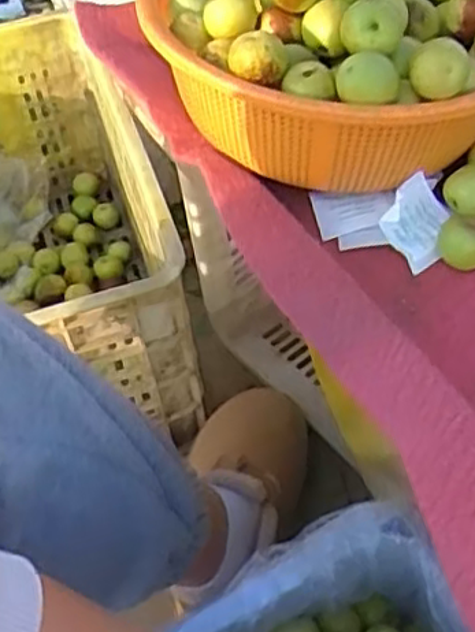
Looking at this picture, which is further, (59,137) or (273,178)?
(59,137)

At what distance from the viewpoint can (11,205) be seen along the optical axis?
103.7 cm

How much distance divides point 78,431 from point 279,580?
0.157 m

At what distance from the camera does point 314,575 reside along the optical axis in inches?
20.25

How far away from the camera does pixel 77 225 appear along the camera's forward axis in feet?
3.479

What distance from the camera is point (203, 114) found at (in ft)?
1.679

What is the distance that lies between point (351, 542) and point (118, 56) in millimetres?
409

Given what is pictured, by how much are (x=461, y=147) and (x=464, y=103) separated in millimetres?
75

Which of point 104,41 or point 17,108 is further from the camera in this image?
point 17,108

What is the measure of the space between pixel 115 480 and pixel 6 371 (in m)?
0.108

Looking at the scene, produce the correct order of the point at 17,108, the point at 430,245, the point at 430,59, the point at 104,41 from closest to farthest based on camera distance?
the point at 430,59 < the point at 430,245 < the point at 104,41 < the point at 17,108

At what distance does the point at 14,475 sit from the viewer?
45.1 centimetres

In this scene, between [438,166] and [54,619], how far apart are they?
0.369 meters

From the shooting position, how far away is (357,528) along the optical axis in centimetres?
52.5

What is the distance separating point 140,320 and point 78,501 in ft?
0.755

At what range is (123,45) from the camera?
2.142ft

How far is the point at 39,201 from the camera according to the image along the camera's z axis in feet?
3.590

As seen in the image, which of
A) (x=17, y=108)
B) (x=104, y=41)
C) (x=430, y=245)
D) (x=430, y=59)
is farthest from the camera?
(x=17, y=108)

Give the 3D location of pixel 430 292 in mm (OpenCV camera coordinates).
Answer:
(119, -15, 493)

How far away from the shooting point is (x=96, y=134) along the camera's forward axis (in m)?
1.105

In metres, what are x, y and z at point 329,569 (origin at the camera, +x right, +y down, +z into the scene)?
(0.058, 0.160, 0.516)

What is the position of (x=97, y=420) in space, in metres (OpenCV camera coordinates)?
(-0.084, 0.063, 0.497)

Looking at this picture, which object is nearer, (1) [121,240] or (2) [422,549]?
(2) [422,549]
